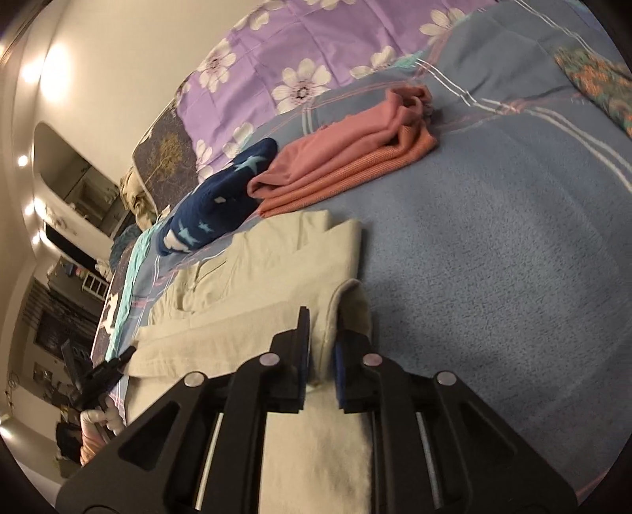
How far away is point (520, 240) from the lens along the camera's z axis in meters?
0.09

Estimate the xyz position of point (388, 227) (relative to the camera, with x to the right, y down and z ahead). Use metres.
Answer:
(0.048, -0.016, 0.156)

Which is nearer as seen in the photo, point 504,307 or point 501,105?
point 504,307

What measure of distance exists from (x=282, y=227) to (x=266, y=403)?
176mm

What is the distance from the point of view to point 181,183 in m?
1.07

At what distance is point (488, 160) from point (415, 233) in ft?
0.25

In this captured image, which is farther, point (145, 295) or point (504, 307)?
point (145, 295)

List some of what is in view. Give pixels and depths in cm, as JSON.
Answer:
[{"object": "cream garment", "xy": [277, 257], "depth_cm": 21.1}]

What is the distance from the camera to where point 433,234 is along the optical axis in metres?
0.13

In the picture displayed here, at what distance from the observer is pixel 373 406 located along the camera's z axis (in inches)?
2.64

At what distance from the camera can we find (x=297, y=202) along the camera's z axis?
0.24 m

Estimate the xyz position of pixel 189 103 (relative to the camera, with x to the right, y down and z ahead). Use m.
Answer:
(-0.601, -0.698, 0.877)

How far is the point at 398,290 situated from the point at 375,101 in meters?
0.43

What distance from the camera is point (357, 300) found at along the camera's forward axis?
123 millimetres

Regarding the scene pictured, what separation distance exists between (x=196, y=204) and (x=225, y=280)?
0.17 meters

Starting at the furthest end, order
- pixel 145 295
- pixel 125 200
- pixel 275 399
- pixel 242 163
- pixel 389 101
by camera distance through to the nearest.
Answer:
pixel 125 200 > pixel 145 295 > pixel 242 163 > pixel 389 101 > pixel 275 399

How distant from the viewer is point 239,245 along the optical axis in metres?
0.27

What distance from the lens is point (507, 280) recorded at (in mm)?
87
